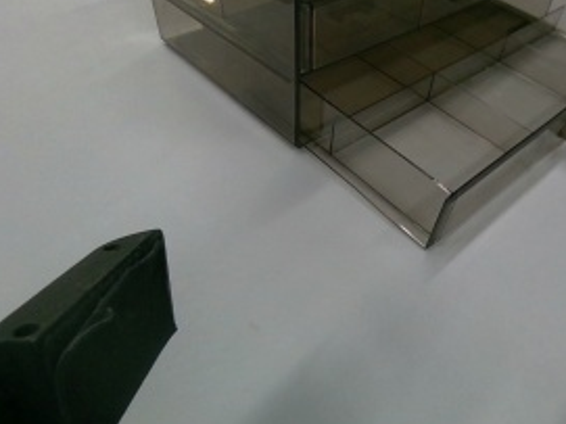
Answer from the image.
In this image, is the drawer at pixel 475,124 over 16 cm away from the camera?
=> yep
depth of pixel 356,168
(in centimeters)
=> about 20.2 cm
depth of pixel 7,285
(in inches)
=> about 6.8 in
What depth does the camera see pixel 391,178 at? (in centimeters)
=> about 18.5 cm
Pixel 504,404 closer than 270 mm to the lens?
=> yep
